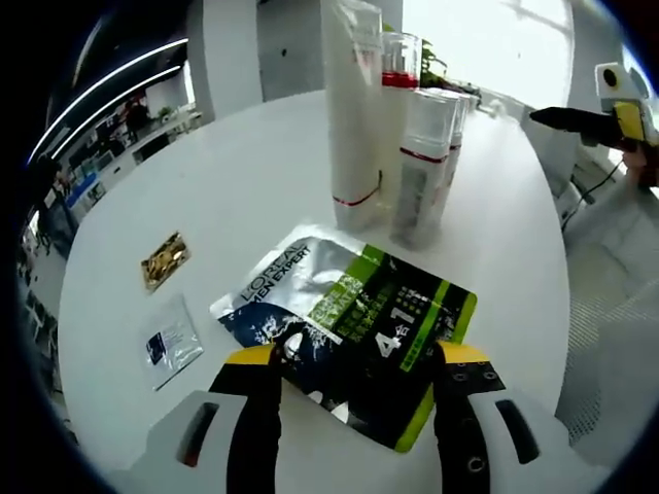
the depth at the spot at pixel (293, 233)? The camera is 189 millimeters from the spot at pixel (293, 233).
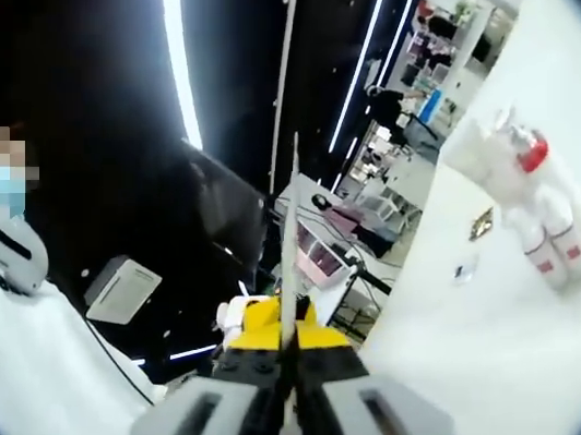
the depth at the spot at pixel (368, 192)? The camera is 3394 millimeters from the spot at pixel (368, 192).
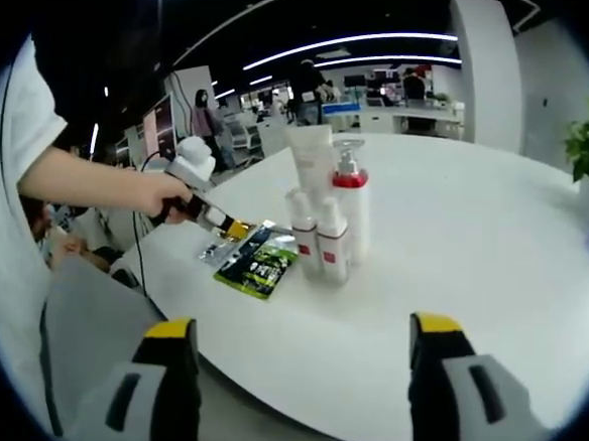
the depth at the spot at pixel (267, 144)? The camera is 2967 millimeters from the spot at pixel (267, 144).
